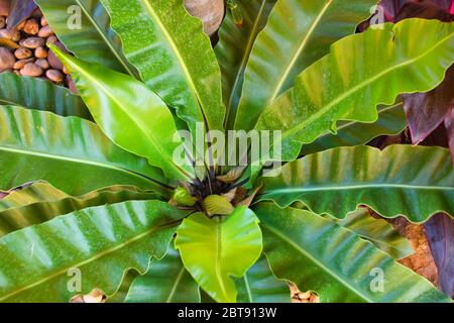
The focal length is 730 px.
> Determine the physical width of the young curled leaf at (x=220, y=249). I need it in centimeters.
12.5 cm.
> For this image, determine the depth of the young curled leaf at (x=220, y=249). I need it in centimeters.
102.8 cm.
